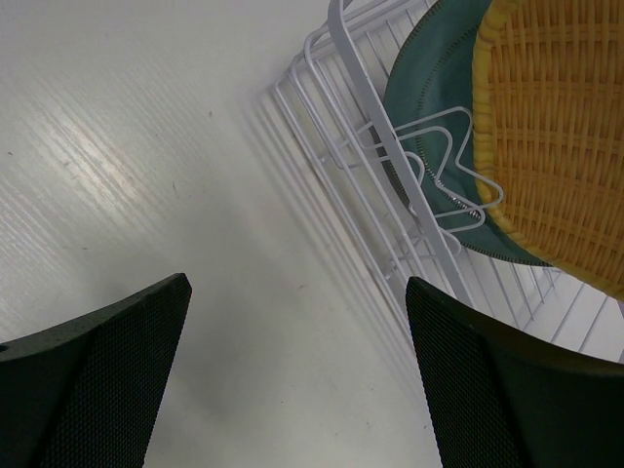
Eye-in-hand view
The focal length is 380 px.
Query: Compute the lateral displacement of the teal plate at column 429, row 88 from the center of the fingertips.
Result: Right: 9.0 centimeters
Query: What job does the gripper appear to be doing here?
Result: Probably loading or unloading a dish rack
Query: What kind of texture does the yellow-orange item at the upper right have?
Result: It has a woven, basket-like texture with a thicker wrapped rim.
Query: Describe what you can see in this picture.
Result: A white wire rack stands on a pale, slightly scuffed surface, holding a dark green round dish and a yellow-orange woven item on the right side. Two dark, textured gripper fingers reach in from the bottom corners. The rest of the surface on the left is bare.
